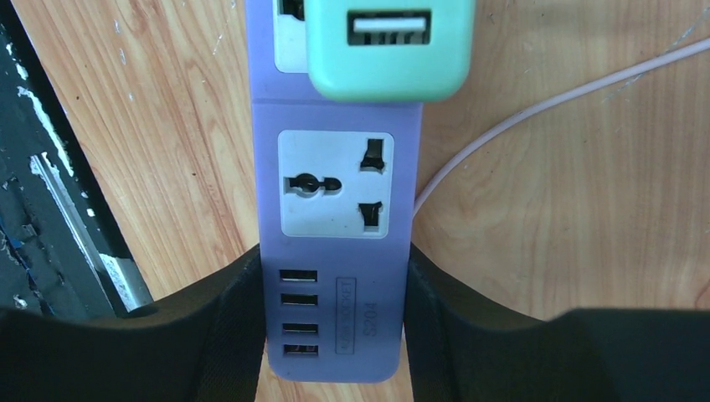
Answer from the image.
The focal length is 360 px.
* **the green USB plug horizontal side vs hand:** Right
